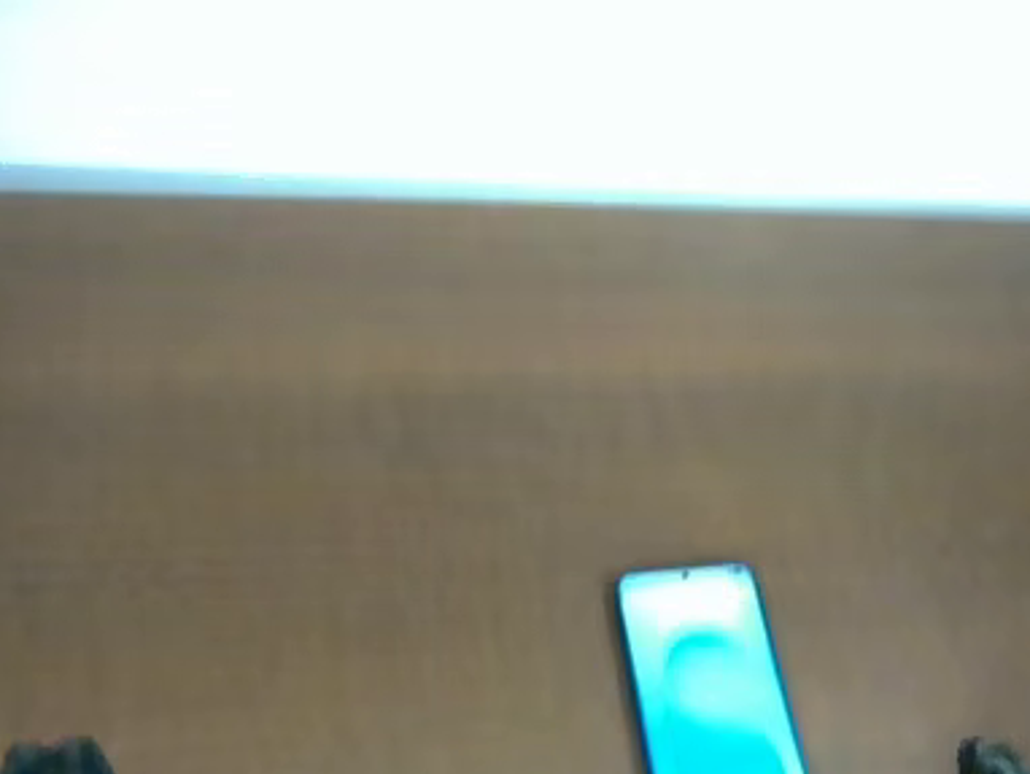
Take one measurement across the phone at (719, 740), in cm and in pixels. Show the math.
Physical size ≈ 7.3 cm
Edge pixels: (647, 754), (793, 727)
Size in pixels = √((793 − 647)² + (754 − 727)²) = 148 px
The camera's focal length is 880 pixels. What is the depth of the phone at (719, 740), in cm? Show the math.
Distance from the camera = focal length × physical size / size in pixels = 880 × 7.3 / 148 = 43.4 cm
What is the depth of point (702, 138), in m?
0.544
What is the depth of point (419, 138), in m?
0.515
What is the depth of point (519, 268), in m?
0.536
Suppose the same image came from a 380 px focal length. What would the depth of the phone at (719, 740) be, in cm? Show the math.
Distance from the camera = focal length × physical size / size in pixels = 380 × 7.3 / 148 = 18.7 cm
